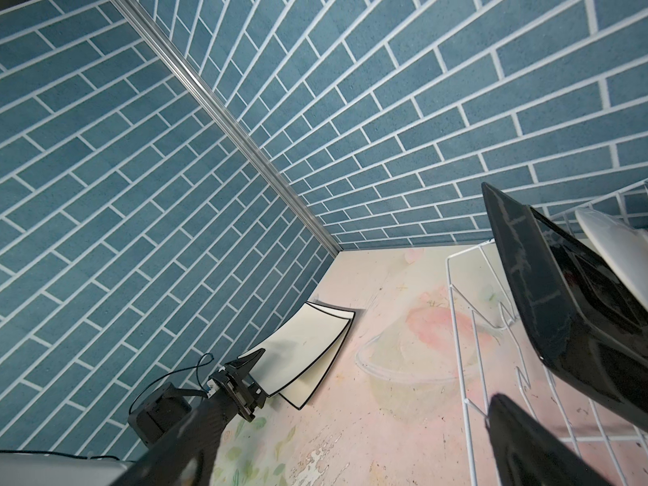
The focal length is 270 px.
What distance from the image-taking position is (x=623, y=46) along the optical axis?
0.265 meters

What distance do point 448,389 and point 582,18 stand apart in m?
0.448

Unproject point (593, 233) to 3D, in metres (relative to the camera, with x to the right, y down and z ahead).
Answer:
(0.224, -0.008, 0.206)

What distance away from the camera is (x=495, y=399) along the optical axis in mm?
81

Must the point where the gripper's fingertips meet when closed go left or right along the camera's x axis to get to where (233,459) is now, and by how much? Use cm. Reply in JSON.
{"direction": "left", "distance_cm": 20.1}

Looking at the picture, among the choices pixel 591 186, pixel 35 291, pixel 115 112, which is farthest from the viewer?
pixel 115 112

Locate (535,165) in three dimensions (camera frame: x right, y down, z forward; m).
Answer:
(0.325, -0.111, 0.394)

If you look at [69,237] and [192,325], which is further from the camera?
[192,325]

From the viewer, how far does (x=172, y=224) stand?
71.8 cm

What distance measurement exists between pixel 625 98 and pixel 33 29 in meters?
0.996

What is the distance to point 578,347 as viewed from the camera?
16.5cm

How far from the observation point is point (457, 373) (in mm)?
389

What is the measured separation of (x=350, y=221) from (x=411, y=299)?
0.320 m

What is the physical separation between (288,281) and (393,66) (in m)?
0.624

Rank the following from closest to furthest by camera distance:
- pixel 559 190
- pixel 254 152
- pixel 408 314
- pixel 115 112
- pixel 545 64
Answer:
pixel 545 64 < pixel 559 190 < pixel 408 314 < pixel 115 112 < pixel 254 152

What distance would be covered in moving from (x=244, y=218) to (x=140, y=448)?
56.4 cm

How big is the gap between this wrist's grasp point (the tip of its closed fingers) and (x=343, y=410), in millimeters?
455

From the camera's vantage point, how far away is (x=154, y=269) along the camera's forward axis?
27.13 inches

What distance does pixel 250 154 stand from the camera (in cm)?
82.6

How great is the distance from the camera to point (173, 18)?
2.164 ft

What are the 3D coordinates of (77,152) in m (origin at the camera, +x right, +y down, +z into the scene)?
(-0.509, -0.175, 0.636)

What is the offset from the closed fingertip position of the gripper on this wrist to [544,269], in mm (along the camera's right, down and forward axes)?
(163, -35, 105)

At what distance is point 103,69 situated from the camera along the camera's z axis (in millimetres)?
673

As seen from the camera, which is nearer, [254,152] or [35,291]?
[35,291]

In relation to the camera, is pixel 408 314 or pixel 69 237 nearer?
pixel 408 314

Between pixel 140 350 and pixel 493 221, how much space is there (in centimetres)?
75.4

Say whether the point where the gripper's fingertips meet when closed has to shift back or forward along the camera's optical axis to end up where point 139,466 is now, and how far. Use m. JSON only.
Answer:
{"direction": "back", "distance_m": 0.022}
